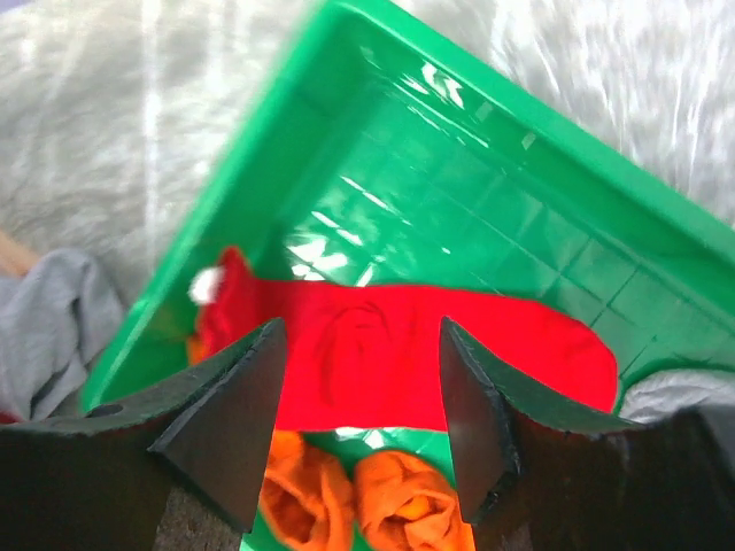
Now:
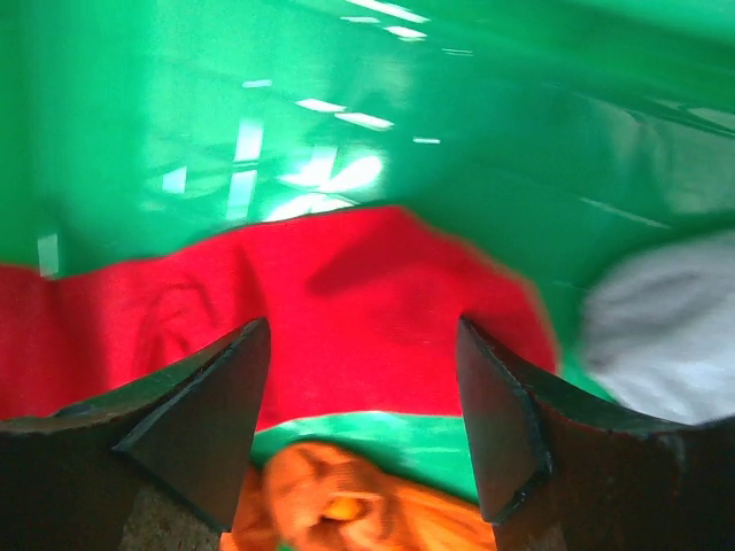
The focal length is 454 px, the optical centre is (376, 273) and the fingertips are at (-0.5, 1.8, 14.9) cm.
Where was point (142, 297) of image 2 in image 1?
[331, 309]
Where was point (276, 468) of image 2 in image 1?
[369, 466]
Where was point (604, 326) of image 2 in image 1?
[635, 408]
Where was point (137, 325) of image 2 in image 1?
[323, 326]
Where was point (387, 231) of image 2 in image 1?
[524, 316]
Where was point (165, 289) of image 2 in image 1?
[351, 308]
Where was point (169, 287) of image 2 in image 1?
[354, 307]
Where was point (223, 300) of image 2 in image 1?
[398, 327]
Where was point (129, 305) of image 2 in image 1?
[318, 311]
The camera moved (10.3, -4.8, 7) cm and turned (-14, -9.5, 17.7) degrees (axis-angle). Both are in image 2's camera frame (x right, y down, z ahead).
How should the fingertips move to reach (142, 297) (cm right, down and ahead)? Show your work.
Same point in image 1: (331, 309)
Lens distortion: small
Corrected for the turn = (331, 309) rotated by (14, 9.5, -17.7) degrees = (402, 199)
Parallax in x = 402 - 142 = 260 px
Pixels from centre = 402 - 376 = 26 px
Depth = (focal length * move right - pixels from centre * move ahead) / parallax = (454 * 10.3 - 26 * 7) / 260 = (4676.2 - 182) / 260 = 4494.2 / 260 = 17.3 cm
Right of the camera = (x - centre x) * depth / focal length = (142 - 376) * 17.3 / 454 = -8.9 cm
Down from the camera = (y - centre y) * depth / focal length = (297 - 273) * 17.3 / 454 = 0.9 cm
Offset = (right, down, depth) - fingertips = (-8.9, 0.9, 17.3) - (-0.5, 1.8, 14.9) = (-8.4, -0.9, 2.4) cm
If I closed now, would that point be between the fingertips? no
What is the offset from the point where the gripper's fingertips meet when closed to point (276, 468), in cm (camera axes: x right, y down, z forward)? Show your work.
Same point in image 1: (369, 466)
Lens distortion: small
Corrected for the turn = (369, 466) rotated by (14, 9.5, -17.7) degrees = (482, 331)
Parallax in x = 482 - 276 = 206 px
Pixels from centre = 482 - 376 = 106 px
Depth = (focal length * move right - pixels from centre * move ahead) / parallax = (454 * 10.3 - 106 * 7) / 206 = (4676.2 - 742) / 206 = 3934.2 / 206 = 19.1 cm
Right of the camera = (x - centre x) * depth / focal length = (276 - 376) * 19.1 / 454 = -4.2 cm
Down from the camera = (y - centre y) * depth / focal length = (468 - 273) * 19.1 / 454 = 8.2 cm
Offset = (right, down, depth) - fingertips = (-4.2, 8.2, 19.1) - (-0.5, 1.8, 14.9) = (-3.7, 6.4, 4.2) cm
If I closed now, would that point be between the fingertips? no
